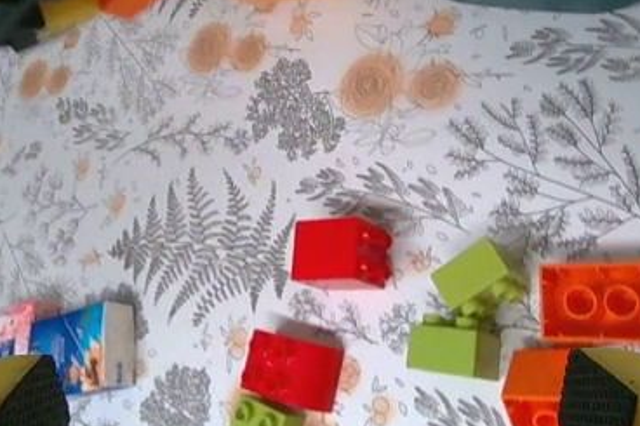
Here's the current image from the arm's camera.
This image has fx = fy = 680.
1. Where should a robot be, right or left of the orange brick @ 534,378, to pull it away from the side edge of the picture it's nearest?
Left.
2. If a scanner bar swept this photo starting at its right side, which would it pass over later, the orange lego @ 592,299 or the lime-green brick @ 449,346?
The lime-green brick.
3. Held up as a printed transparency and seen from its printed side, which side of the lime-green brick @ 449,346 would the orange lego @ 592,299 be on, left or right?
Right.
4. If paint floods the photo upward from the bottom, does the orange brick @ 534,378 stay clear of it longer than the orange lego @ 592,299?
No.
